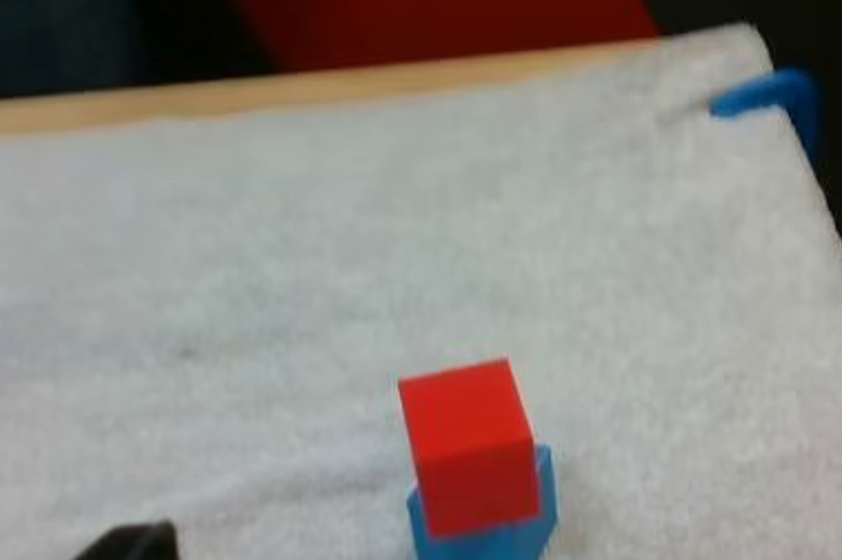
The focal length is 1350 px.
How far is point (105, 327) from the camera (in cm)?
62.3
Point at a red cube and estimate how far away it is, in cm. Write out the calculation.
Location: (467, 423)
Edges: (457, 370), (487, 527)
Size in pixels = sqrt((487 - 457)^2 + (527 - 370)^2) = 160 px
Real size: about 5.4 cm
Depth = focal length * real size / size in pixels = 1350 * 5.4 / 160 = 45.6 cm
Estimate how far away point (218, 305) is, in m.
0.63
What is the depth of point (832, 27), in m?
1.20
